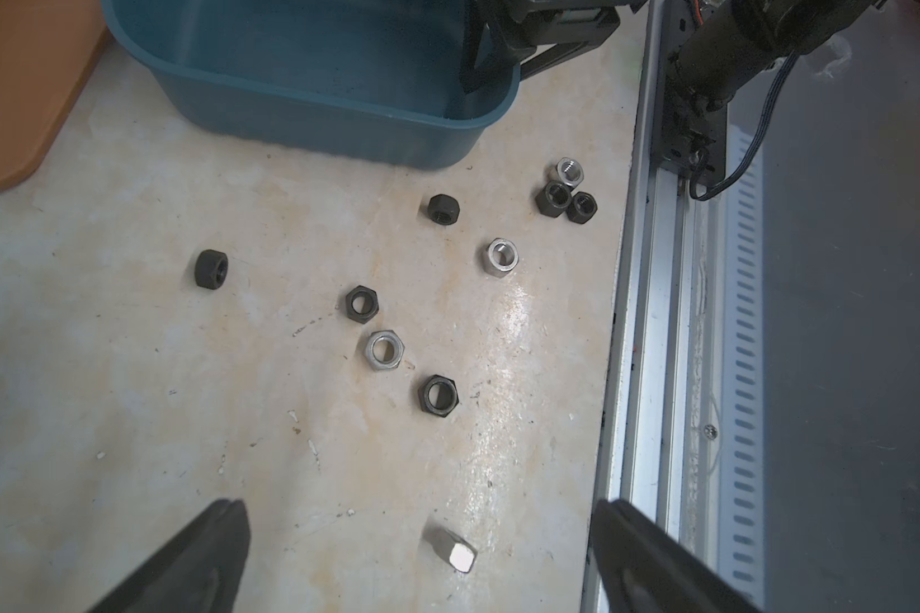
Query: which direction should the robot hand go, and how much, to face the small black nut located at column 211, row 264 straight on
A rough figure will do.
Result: Move 12 centimetres left and 0 centimetres up.
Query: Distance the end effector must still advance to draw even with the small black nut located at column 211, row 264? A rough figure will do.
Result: 15 centimetres ahead.
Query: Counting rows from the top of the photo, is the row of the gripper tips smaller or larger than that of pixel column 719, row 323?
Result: The row number is larger for the gripper tips.
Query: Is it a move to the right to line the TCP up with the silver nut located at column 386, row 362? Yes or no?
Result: No.
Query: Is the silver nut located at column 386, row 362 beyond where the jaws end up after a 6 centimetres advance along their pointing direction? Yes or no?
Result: Yes.
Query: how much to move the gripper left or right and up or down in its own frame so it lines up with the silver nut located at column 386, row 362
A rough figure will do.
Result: Move the gripper 1 centimetre left and 5 centimetres down.
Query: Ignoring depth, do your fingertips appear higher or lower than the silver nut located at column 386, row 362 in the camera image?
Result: The fingertips are lower in the camera image.
